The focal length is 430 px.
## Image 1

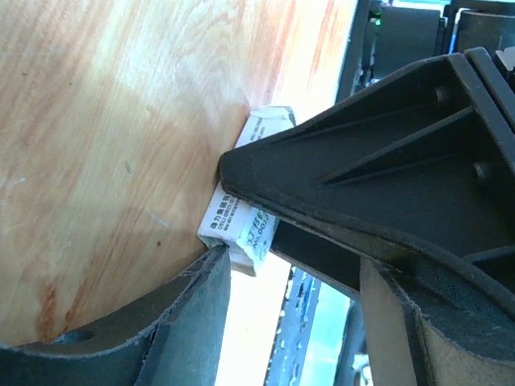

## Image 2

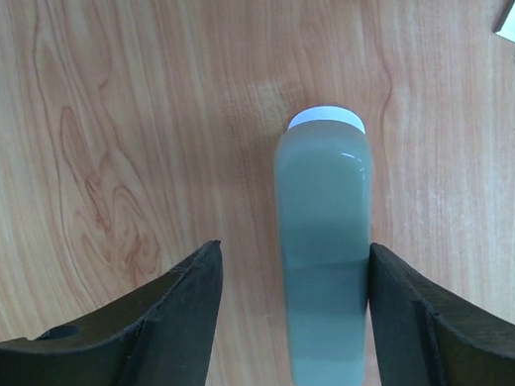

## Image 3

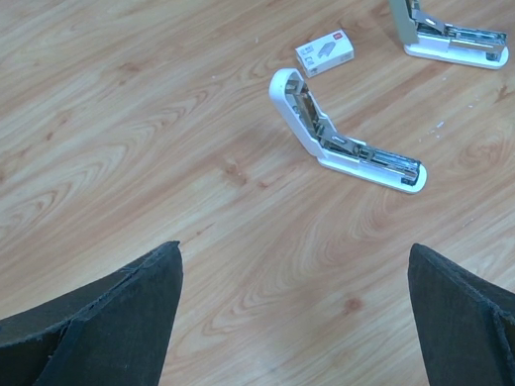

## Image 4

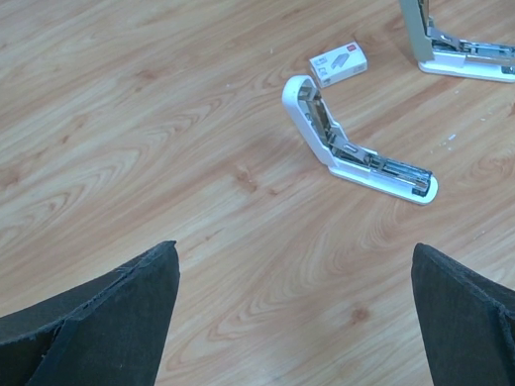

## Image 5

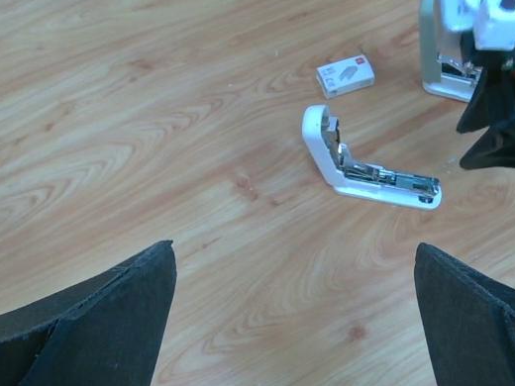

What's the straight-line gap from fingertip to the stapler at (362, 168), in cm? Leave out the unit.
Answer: 25.1
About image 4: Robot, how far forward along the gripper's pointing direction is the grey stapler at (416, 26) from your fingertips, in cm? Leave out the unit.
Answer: 30.3
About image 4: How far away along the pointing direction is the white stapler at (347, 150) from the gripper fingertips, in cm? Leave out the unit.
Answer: 19.8
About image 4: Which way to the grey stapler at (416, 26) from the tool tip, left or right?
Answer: right
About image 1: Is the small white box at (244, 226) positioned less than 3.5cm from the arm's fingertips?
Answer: Yes.
